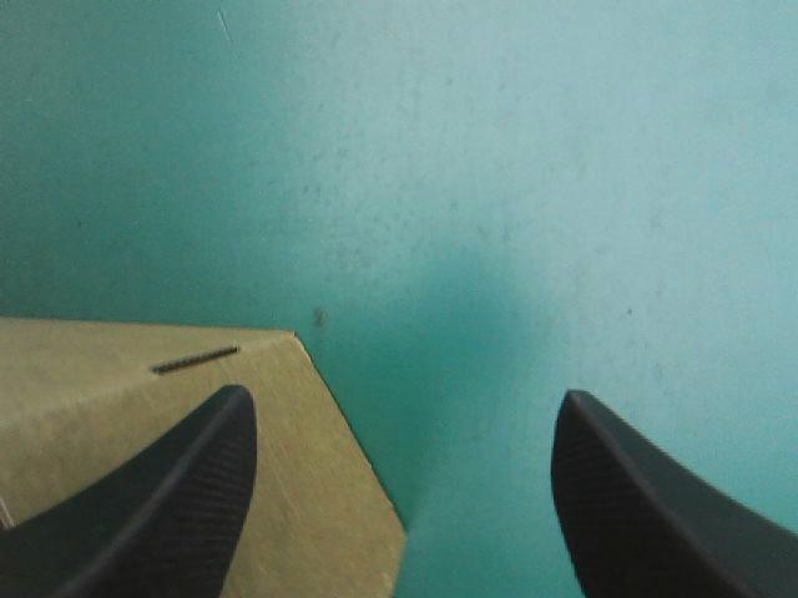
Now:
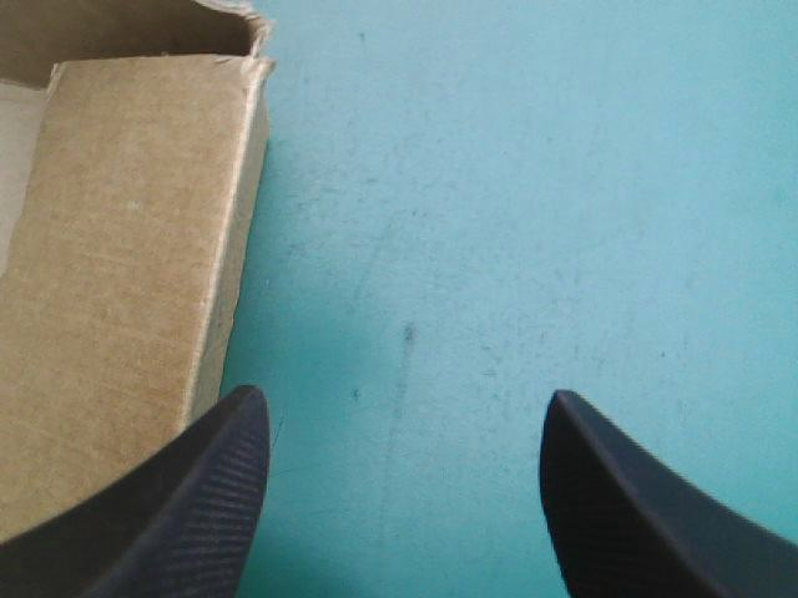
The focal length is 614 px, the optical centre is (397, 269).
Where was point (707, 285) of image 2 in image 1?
[677, 222]
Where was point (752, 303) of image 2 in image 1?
[745, 236]
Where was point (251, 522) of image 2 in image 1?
on the gripper
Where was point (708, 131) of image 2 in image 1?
[659, 27]
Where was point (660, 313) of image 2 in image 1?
[614, 264]
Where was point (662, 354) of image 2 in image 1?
[623, 313]
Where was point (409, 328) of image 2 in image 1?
[315, 314]
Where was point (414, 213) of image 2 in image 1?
[306, 189]
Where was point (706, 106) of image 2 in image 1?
out of view
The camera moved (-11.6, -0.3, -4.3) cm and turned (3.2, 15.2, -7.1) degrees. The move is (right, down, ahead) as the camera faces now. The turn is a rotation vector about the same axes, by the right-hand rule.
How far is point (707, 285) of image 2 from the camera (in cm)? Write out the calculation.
In image 1: (677, 222)
Lens distortion: small
Without the rotation = (677, 222) rotated by (-3.2, -15.2, 7.1) degrees = (499, 281)
Disparity in x = 499 − 707 = -208 px
Pixels from centre = 499 − 397 = 102 px
Depth = (focal length × move right − pixels from centre × move ahead) ÷ disparity = (614 × (-11.6) − 102 × (-4.3)) ÷ (-208) = (-7122.4 − (-438.6)) ÷ (-208) = -6683.8 ÷ (-208) = 32.1 cm
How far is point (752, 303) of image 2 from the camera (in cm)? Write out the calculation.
In image 1: (745, 236)
Lens distortion: small
Without the rotation = (745, 236) rotated by (-3.2, -15.2, 7.1) degrees = (554, 301)
Disparity in x = 554 − 752 = -198 px
Pixels from centre = 554 − 397 = 157 px
Depth = (focal length × move right − pixels from centre × move ahead) ÷ disparity = (614 × (-11.6) − 157 × (-4.3)) ÷ (-198) = (-7122.4 − (-675.1)) ÷ (-198) = -6447.3 ÷ (-198) = 32.6 cm
